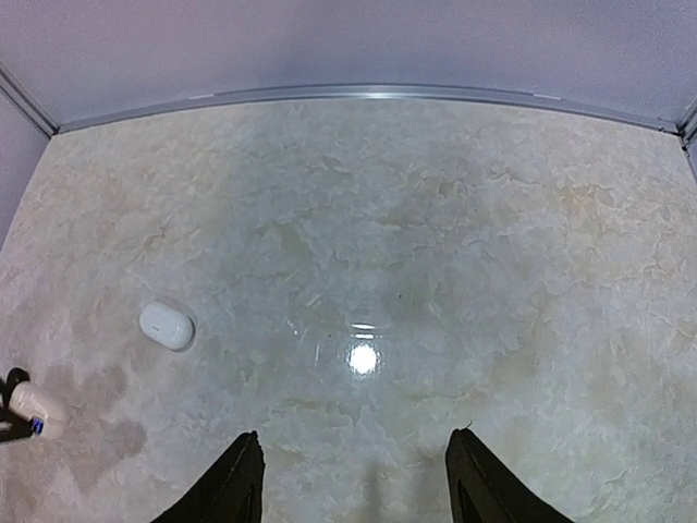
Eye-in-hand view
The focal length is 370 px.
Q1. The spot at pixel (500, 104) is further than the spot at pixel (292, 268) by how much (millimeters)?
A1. By about 64 mm.

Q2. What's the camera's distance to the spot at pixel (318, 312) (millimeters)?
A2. The spot at pixel (318, 312) sits about 355 mm away.

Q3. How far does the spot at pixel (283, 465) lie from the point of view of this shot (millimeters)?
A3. Around 301 mm.

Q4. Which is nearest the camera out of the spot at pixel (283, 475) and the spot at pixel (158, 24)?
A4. The spot at pixel (283, 475) is the nearer one.

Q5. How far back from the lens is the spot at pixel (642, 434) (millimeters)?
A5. Roughly 264 mm.

